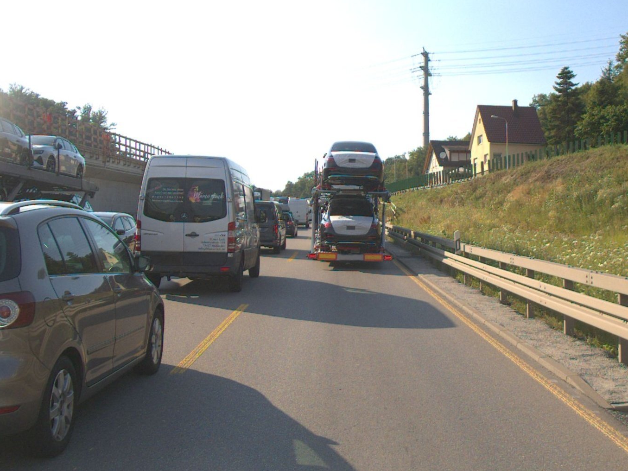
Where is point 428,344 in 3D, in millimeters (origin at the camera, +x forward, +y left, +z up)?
(9349, -1441, -1303)

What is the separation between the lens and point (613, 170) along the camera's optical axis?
41.1 m

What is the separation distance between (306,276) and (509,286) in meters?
8.11

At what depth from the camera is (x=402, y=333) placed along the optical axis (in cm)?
1033

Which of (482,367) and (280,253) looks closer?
(482,367)

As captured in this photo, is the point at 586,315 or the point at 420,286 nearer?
the point at 586,315

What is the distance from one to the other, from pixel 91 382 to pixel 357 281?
42.7 ft

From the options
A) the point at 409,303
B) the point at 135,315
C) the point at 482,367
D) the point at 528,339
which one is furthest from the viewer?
the point at 409,303

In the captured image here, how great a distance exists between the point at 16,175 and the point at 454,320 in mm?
13799

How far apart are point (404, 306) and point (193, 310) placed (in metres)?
3.72

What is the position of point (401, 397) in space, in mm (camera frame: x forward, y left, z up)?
(6575, -767, -1358)

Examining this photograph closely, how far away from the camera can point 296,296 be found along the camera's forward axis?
14.9m

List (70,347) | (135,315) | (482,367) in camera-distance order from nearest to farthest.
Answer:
(70,347) → (135,315) → (482,367)

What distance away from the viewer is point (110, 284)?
19.9 feet

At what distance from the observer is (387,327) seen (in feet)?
35.8

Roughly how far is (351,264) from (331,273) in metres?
3.10

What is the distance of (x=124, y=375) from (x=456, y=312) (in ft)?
22.9

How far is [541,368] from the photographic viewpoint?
7862 millimetres

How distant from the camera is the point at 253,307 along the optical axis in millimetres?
12934

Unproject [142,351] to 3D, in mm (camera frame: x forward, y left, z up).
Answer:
(6785, 1526, -980)

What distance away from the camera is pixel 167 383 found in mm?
7040

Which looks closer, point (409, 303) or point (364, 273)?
point (409, 303)

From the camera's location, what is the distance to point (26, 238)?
4.70 m
